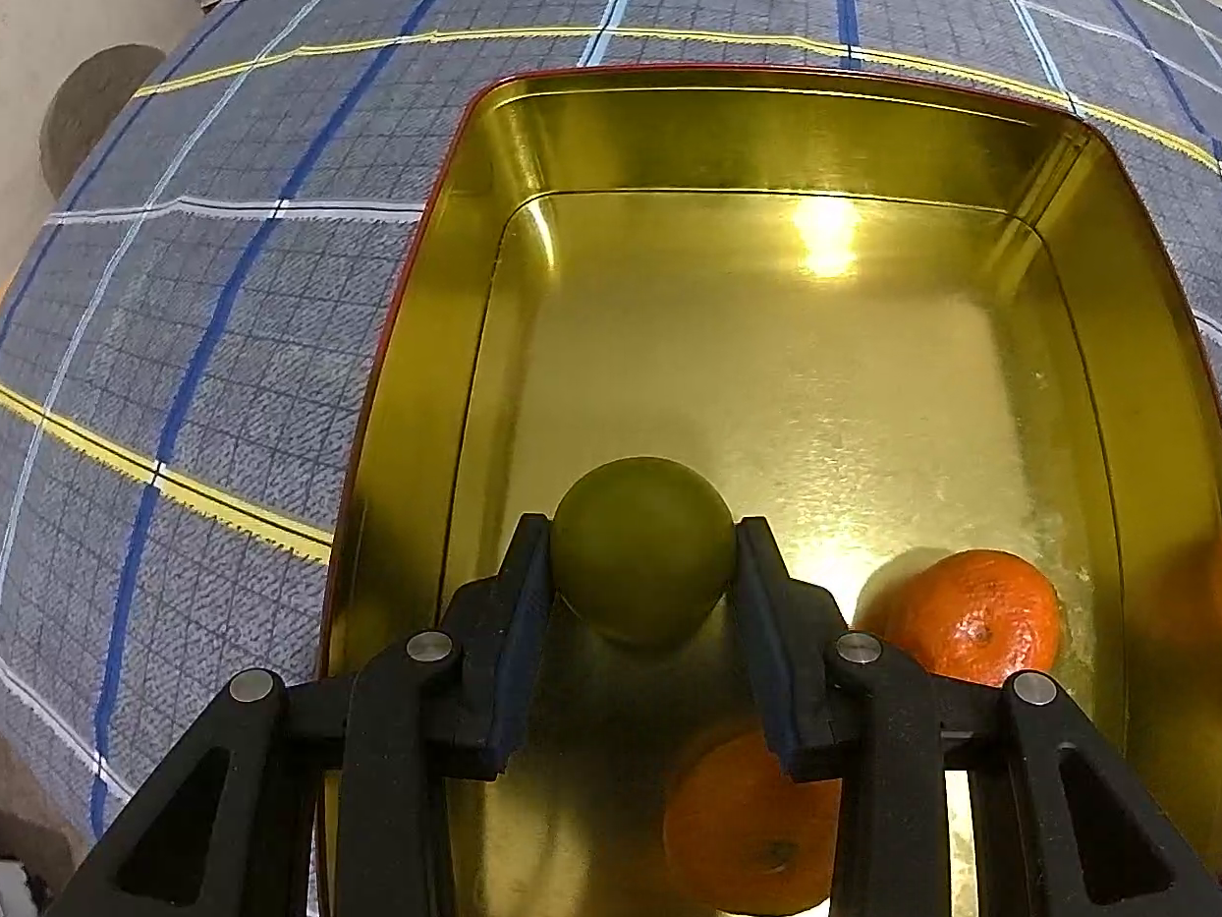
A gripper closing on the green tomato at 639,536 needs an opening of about 3.4 centimeters.
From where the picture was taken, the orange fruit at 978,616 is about 9.4 centimeters away.
